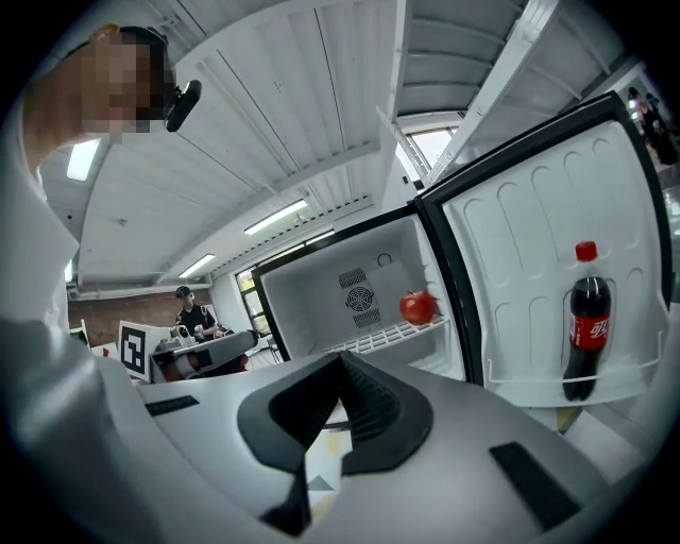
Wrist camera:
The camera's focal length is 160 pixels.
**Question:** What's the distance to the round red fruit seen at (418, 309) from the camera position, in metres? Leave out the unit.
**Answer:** 0.328

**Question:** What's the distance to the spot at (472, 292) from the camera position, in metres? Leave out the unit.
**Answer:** 0.228

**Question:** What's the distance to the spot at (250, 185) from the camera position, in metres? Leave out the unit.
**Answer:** 1.936

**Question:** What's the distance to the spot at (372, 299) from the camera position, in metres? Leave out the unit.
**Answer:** 0.514

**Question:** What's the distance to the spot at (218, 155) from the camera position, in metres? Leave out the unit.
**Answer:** 1.251

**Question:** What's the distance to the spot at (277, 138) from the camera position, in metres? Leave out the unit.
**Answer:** 1.413

